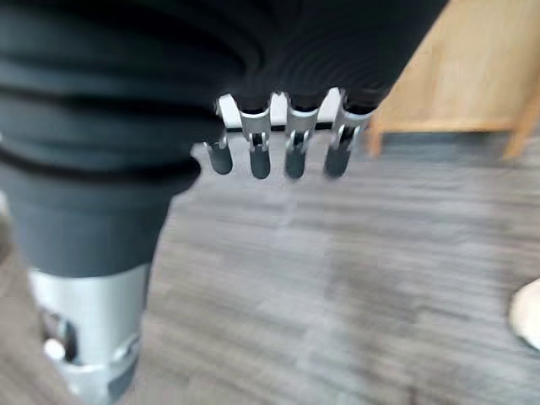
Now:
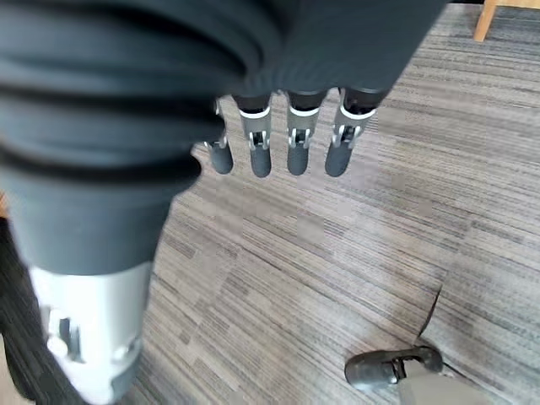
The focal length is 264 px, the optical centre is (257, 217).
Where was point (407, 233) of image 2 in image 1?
[365, 326]
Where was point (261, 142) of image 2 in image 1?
on the gripper
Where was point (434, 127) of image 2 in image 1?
[362, 221]
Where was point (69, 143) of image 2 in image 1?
on the gripper
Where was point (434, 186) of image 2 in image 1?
[377, 275]
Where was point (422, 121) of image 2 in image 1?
[350, 217]
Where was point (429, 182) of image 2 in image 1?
[371, 271]
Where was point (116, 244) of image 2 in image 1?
on the gripper
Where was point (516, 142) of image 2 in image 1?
[431, 226]
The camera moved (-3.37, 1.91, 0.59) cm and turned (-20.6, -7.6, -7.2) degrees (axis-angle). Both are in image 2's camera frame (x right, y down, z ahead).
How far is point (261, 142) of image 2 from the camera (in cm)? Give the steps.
Same point in image 1: it moves with the camera, so can't triangulate
Depth ≈ 16.2 cm
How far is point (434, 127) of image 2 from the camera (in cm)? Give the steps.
Same point in image 1: (362, 221)
Lens distortion: small
Corrected for the turn = (362, 221) rotated by (20.6, 7.6, 7.2) degrees = (417, 137)
Disparity in x = 417 - 434 = -17 px
Pixels from centre = 417 - 257 = 160 px
Depth = (focal length × move right - pixels from centre × move ahead) / disparity = (264 × (-3.37) - 160 × 0.59) / (-17) = (-889.68 - 94.4) / (-17) = -984.08 / (-17) = 57.9 cm
